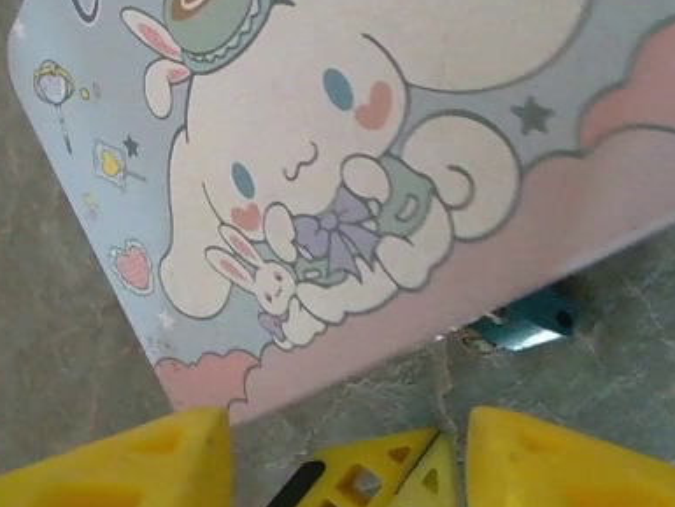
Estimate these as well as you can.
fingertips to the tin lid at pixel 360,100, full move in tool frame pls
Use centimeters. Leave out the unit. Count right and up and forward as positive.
(0.2, 3.3, 4.6)
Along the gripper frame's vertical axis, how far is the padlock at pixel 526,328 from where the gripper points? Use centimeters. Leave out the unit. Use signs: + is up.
-4.0
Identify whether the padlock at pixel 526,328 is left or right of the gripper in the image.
right
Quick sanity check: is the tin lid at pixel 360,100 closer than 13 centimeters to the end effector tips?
Yes.
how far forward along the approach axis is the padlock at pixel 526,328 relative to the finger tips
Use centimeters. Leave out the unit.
7.6
